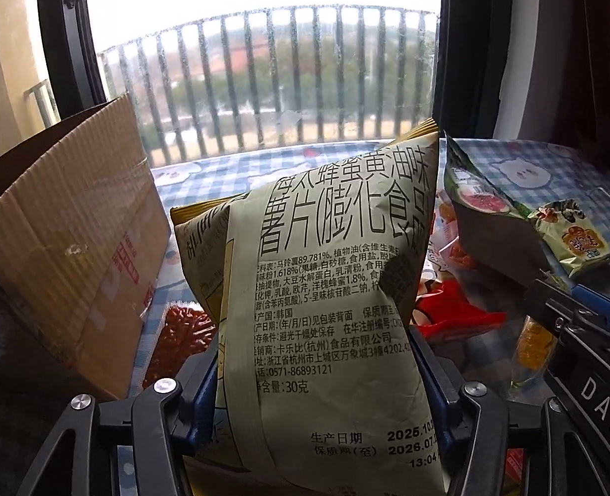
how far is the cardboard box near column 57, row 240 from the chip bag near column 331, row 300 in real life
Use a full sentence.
As the crow flies, the chip bag near column 331, row 300 to the cardboard box near column 57, row 240 is 14.6 centimeters.
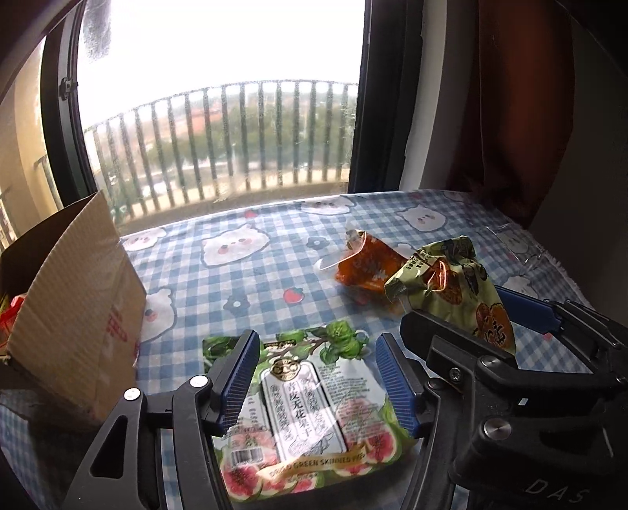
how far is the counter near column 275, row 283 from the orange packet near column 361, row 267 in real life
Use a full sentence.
As the crow flies, the orange packet near column 361, row 267 to the counter near column 275, row 283 is 10.3 centimeters.
